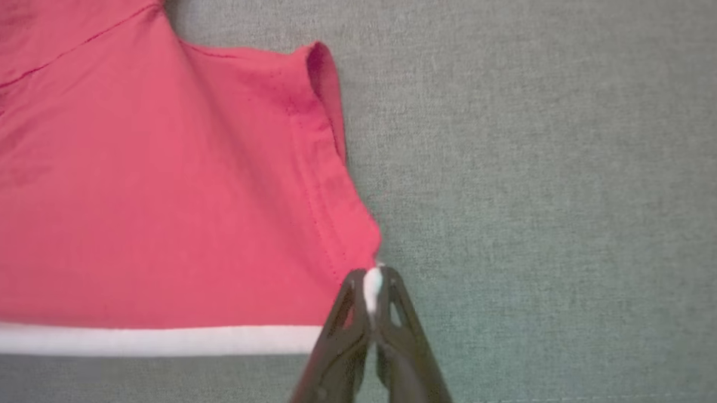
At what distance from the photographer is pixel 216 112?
20.0 cm

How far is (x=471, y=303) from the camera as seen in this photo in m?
0.163

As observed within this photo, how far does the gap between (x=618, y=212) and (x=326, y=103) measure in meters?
0.151

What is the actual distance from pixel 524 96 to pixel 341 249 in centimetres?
12.0

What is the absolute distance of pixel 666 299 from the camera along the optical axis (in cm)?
15.6

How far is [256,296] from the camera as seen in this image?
15.8 centimetres

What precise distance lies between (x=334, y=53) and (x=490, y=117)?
0.295 feet

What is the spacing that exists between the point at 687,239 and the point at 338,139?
0.170 metres

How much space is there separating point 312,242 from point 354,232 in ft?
0.067

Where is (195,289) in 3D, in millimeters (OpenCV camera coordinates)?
(-73, 39, 165)

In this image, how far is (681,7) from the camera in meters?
0.204

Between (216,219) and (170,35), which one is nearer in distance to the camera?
(216,219)

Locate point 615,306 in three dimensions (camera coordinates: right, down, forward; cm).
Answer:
(11.5, 4.6, 15.7)

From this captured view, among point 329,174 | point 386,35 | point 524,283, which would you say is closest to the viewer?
point 524,283

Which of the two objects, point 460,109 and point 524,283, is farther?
point 460,109

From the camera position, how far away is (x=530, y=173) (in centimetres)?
18.0

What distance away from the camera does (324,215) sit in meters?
0.177

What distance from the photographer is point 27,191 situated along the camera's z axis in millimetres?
191

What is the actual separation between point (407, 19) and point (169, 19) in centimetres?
13.8

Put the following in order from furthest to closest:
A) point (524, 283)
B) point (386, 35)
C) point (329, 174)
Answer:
point (386, 35) → point (329, 174) → point (524, 283)

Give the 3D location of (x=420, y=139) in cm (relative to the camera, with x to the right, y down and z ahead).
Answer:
(3.1, -3.1, 19.2)

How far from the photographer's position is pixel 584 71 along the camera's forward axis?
195mm

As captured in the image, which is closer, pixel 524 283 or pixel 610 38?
pixel 524 283
